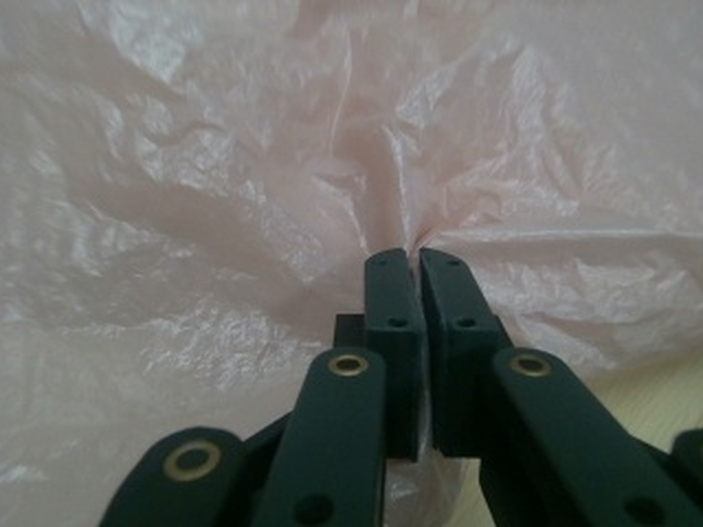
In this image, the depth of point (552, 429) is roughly 0.058 m.
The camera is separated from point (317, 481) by 0.052 m.
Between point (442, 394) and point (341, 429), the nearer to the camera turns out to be point (341, 429).
